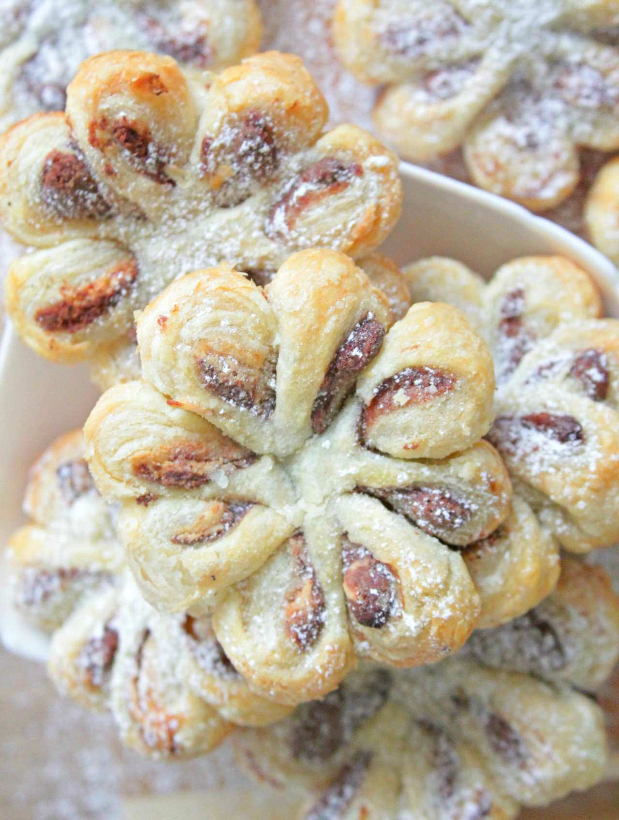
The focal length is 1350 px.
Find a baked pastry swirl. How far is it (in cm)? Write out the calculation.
Position in the image: (304, 469)
Opposite edges: (202, 272), (403, 663)
Span in the image = √((403 - 202)² + (663 - 272)²) = 440 px
True span ≈ 9.5 cm
Depth = focal length × true span / span in the image = 1350 × 9.5 / 440 = 29.1 cm
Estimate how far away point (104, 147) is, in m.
0.301
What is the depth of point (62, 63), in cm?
36.8
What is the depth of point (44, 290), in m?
0.311
